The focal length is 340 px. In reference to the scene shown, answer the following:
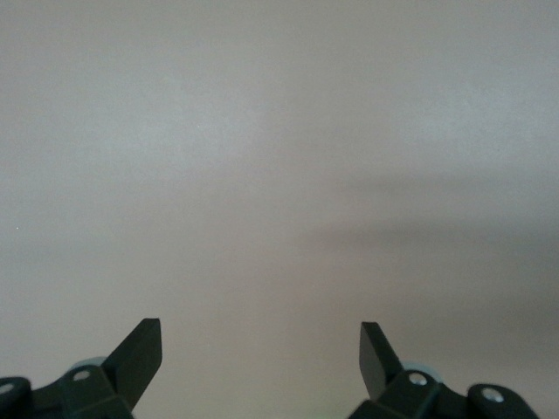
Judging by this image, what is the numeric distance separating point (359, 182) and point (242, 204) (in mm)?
207

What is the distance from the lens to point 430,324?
0.621 m

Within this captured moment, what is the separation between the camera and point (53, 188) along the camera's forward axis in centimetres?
59.9

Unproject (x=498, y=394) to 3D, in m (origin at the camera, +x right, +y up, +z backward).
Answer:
(0.061, -0.051, -0.095)

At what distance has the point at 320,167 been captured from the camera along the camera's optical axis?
583 millimetres

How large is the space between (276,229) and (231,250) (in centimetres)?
9.1

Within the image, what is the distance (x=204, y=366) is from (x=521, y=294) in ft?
1.975

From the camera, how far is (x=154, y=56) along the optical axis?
0.561 metres

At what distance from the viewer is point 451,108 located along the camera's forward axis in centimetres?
56.4

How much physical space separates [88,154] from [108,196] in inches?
3.19

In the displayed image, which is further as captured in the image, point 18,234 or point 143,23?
point 18,234

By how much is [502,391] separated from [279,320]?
556 millimetres

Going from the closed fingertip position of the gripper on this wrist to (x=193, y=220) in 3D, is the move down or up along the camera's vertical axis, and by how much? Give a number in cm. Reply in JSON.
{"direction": "up", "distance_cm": 5.0}

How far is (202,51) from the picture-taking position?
1.833 feet

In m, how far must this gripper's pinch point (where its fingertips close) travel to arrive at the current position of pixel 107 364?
0.070

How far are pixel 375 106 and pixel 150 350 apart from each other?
0.531m

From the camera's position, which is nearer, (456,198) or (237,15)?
(237,15)

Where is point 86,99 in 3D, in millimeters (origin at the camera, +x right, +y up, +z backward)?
(-336, 195, -574)

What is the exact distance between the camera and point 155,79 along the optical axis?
0.567 meters

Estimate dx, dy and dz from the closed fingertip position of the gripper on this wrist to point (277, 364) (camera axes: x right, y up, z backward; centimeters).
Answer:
(0.1, -22.5, -47.6)

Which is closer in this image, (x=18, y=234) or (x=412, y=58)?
(x=412, y=58)

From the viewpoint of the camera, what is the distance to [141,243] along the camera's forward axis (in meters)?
0.611

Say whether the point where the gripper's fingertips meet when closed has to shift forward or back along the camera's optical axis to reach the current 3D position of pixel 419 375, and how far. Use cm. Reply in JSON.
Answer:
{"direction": "back", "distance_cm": 5.9}

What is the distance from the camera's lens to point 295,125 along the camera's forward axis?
0.574 m

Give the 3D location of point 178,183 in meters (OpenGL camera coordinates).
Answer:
(-0.182, 0.052, -0.593)
